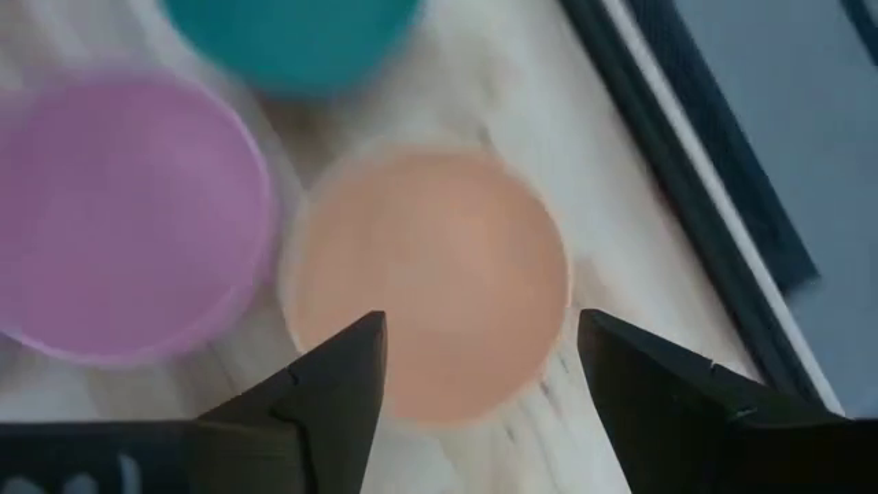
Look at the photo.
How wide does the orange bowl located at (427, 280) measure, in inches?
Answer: 6 in.
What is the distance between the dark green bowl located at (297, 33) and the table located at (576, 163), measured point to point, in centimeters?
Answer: 22 cm.
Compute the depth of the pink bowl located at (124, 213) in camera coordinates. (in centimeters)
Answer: 28 cm.
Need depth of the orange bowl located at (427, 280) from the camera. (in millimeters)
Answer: 307 mm.
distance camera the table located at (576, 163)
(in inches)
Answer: 13 in.
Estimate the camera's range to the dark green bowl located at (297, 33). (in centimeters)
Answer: 31 cm.
